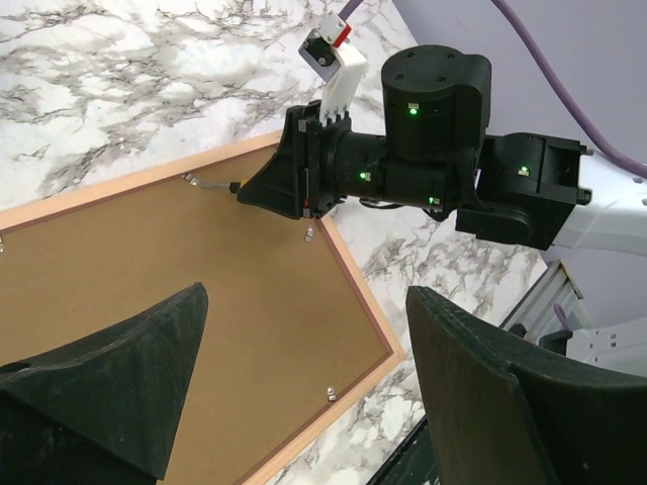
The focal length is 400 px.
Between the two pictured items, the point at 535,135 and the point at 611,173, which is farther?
the point at 535,135

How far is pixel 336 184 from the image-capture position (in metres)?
0.345

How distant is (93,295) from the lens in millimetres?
361

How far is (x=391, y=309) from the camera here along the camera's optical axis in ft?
1.784

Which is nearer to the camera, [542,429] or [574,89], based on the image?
[542,429]

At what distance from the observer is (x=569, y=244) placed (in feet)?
0.966

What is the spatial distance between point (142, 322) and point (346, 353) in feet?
1.292

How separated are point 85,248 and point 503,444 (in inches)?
15.54

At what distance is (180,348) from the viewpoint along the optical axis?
122mm

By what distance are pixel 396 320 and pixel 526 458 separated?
48.3cm

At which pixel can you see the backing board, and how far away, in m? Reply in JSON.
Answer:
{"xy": [202, 264], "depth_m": 0.420}

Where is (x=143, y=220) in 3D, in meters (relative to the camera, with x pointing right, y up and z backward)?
(-0.187, 0.027, -0.402)

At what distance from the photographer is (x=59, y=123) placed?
0.396 meters

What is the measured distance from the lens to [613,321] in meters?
0.760

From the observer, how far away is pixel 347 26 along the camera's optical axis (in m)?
0.293

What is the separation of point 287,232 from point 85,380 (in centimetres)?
41.2

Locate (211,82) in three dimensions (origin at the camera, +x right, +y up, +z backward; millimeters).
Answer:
(-146, 210, -500)

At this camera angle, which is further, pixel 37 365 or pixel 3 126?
pixel 3 126
